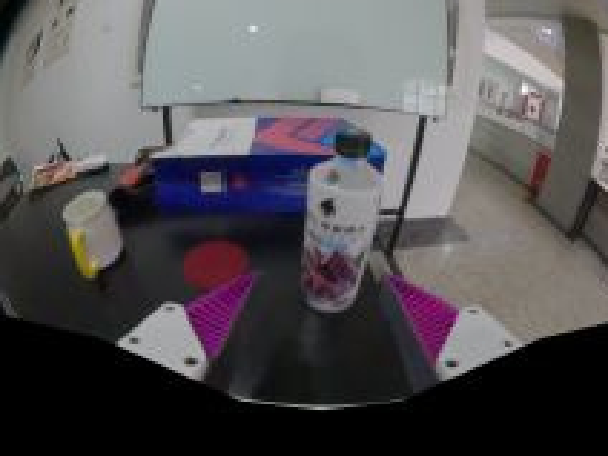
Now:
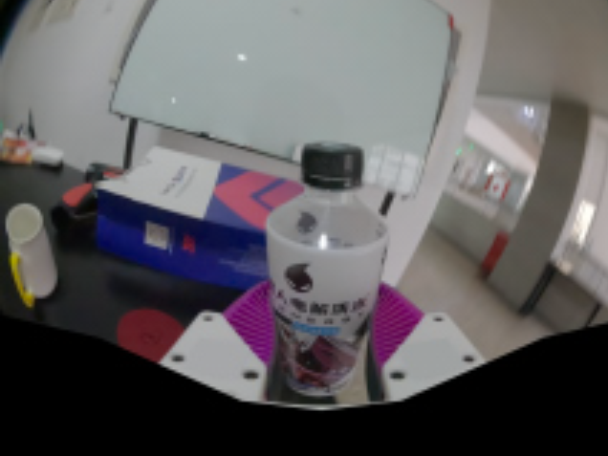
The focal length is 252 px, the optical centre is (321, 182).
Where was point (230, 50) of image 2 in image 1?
[239, 25]
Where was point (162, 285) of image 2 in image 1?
[221, 222]
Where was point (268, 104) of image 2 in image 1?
[287, 60]
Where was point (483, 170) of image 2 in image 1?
[517, 92]
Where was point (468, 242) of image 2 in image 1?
[514, 165]
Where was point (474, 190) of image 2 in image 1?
[512, 113]
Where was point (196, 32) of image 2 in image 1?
[202, 17]
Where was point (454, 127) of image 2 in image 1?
[473, 49]
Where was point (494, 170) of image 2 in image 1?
[528, 91]
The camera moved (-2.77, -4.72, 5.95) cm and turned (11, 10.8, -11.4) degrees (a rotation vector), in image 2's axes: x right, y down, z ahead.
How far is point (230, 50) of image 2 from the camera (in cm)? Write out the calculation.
Match in image 1: (239, 25)
Lens distortion: too large to triangulate
Depth by eye ≈ 69.5 cm
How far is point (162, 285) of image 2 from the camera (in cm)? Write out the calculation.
Match in image 1: (221, 222)
Lens distortion: too large to triangulate
Depth by eye ≈ 27.0 cm
